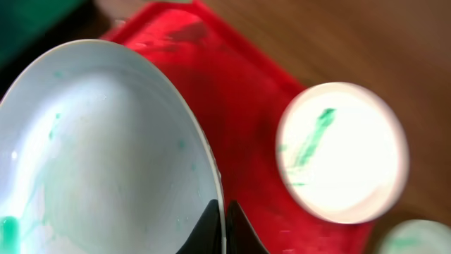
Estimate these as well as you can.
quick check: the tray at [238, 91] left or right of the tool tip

Right.

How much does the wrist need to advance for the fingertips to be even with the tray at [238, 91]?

Approximately 241 millimeters.

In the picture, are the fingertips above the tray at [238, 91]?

No.

